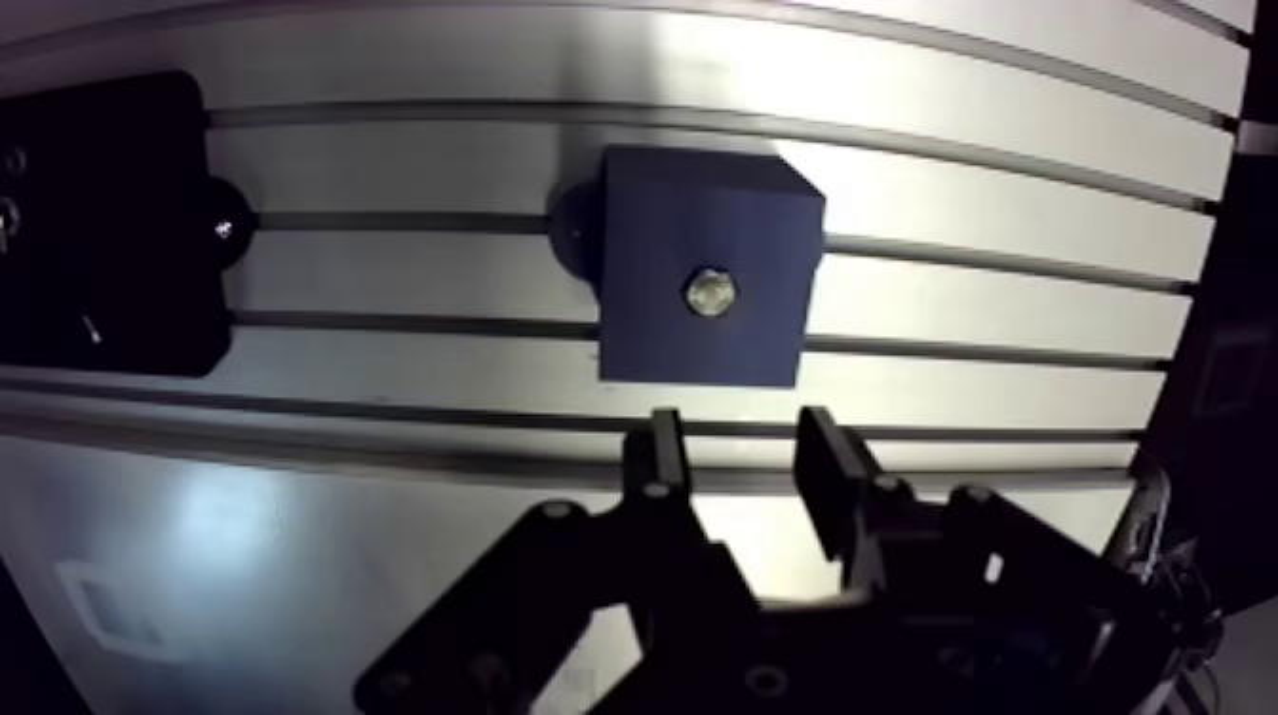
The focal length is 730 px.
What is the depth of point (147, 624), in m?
0.423
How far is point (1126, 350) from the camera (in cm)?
34.0
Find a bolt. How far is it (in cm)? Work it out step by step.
Position in the image: (712, 289)
Opposite edges: (685, 292), (735, 292)
Size in the image = 735 - 685 = 50 px
True size ≈ 1.7 cm
Depth = focal length · true size / size in the image = 730 · 1.7 / 50 = 24.8 cm
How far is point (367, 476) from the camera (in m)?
0.358
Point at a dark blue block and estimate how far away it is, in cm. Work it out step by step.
Position in the image: (708, 210)
Opposite edges: (604, 262), (813, 270)
Size in the image = √((813 - 604)² + (270 - 262)²) = 209 px
True size ≈ 7.2 cm
Depth = focal length · true size / size in the image = 730 · 7.2 / 209 = 25.1 cm
